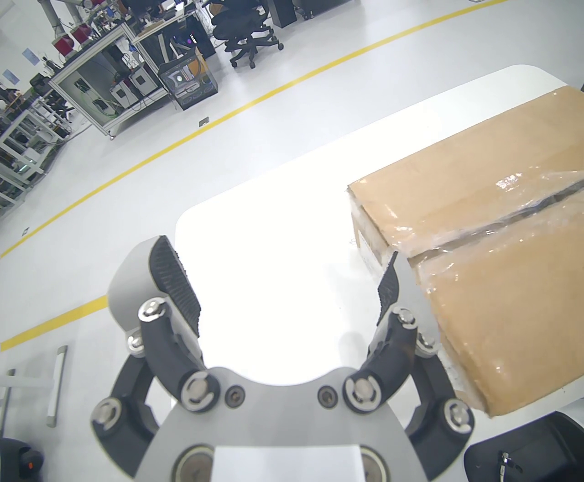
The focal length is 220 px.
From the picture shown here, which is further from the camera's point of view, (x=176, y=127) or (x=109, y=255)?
(x=176, y=127)

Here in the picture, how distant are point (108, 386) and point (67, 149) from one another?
4.352m

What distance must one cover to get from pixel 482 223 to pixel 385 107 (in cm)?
163.1

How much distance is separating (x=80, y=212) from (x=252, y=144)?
6.556 feet

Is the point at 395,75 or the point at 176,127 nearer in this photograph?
the point at 395,75

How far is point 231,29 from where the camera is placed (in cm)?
225.7

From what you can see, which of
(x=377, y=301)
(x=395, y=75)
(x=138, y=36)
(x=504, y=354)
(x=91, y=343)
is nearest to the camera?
(x=504, y=354)

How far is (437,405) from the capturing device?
0.234ft

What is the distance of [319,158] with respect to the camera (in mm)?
526

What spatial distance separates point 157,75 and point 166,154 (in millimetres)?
934

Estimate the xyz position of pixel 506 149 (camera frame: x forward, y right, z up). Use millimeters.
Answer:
(195, 218, 92)

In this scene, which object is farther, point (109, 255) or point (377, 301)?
point (109, 255)

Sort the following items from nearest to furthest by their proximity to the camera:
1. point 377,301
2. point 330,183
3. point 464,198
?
point 464,198
point 377,301
point 330,183

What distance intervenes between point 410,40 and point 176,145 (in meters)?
2.326

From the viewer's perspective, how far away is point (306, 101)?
1746 mm

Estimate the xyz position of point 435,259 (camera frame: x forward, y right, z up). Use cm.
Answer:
(17.1, 12.2, -1.2)

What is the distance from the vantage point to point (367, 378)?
0.064m

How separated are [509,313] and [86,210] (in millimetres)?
3013

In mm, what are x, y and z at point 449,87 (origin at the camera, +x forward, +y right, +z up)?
(1328, 1086, 1022)

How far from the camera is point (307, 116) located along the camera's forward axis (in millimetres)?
1651

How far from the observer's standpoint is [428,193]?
7.97 inches

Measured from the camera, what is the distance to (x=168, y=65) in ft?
7.137

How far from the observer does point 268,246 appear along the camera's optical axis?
460 mm
